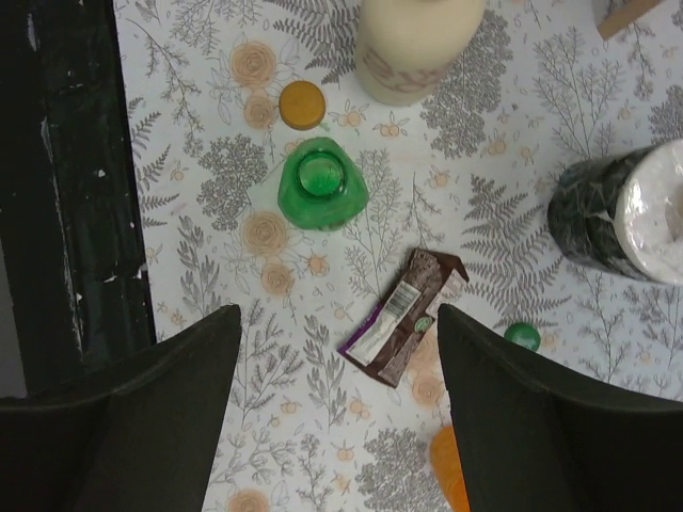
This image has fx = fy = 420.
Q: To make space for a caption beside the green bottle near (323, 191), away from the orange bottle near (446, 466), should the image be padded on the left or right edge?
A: left
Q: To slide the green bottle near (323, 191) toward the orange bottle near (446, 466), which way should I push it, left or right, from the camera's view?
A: right
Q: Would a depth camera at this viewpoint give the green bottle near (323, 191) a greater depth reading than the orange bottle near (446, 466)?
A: no
